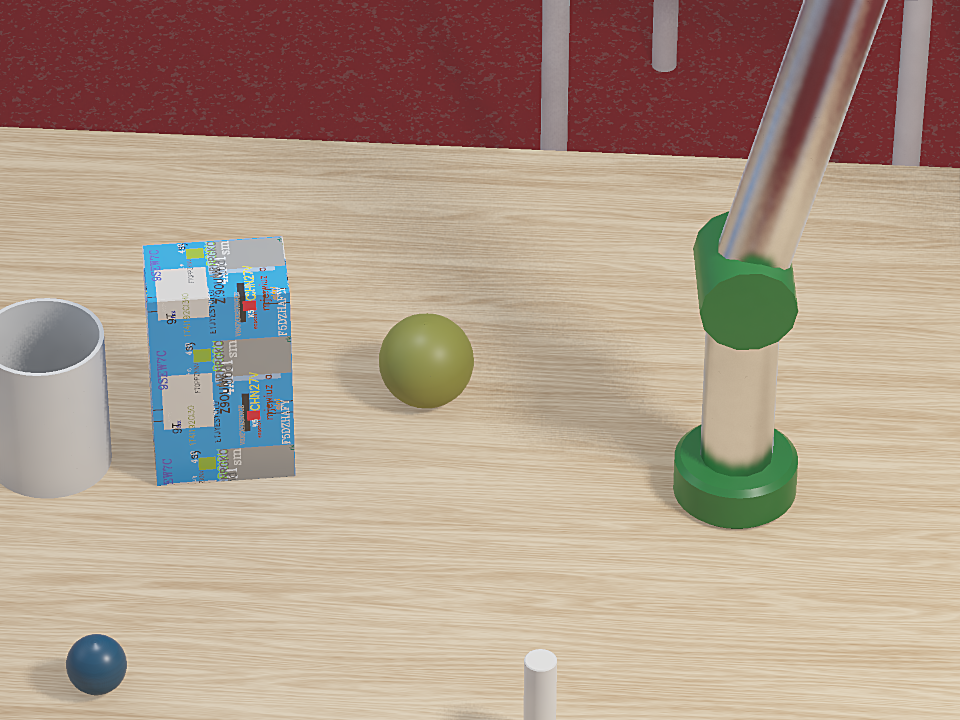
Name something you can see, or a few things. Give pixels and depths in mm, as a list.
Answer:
- ball (96,664): 2889 mm

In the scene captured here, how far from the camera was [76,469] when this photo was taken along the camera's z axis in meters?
3.06

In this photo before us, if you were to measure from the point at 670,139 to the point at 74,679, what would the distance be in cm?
217.4

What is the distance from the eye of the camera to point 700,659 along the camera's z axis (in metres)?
2.94

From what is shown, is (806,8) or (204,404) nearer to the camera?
(806,8)

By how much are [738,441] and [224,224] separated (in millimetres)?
493

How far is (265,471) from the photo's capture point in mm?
3080

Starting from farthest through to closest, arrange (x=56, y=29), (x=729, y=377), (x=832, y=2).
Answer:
(x=56, y=29)
(x=729, y=377)
(x=832, y=2)

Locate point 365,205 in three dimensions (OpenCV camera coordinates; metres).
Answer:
(-0.085, -0.115, 3.328)

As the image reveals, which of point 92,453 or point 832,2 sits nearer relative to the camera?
point 832,2

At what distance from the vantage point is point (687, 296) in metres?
3.24

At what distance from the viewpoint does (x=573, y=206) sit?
131.00 inches

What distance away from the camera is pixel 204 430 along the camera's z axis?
305.0cm

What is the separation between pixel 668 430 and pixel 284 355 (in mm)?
290

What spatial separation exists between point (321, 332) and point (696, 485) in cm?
33.3

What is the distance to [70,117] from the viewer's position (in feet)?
16.40

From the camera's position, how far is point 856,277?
326.1 cm

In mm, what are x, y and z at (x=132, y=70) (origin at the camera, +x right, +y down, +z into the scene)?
(-394, -328, 5070)
